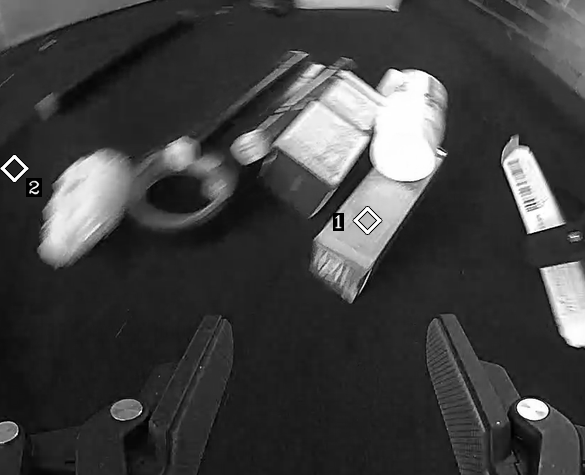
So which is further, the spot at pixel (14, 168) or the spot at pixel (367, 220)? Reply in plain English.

The spot at pixel (14, 168) is the farther one.

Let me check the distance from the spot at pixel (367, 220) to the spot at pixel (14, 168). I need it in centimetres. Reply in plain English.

Just about 21.0 cm.

